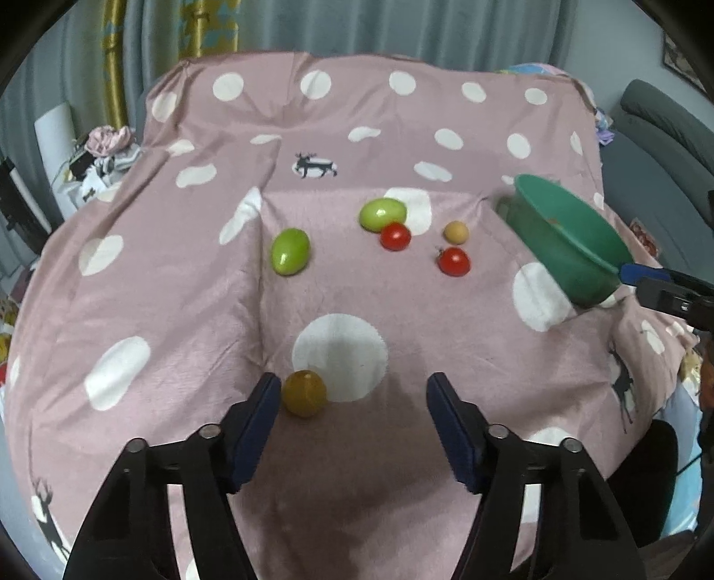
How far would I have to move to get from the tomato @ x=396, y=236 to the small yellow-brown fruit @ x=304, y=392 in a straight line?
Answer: 0.174 meters
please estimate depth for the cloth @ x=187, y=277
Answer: 0.218 meters
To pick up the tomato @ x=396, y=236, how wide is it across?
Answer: 0.031 meters
